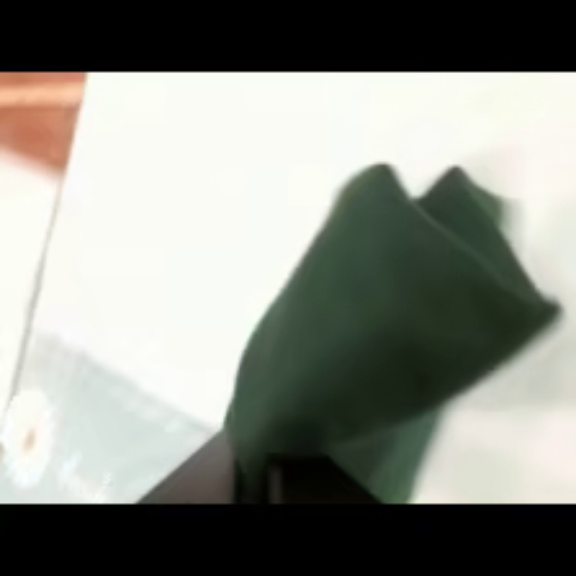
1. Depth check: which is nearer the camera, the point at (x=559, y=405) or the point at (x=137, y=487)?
point at (x=559, y=405)
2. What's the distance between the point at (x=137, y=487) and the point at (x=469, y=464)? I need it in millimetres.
360
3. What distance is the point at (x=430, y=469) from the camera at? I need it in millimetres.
414
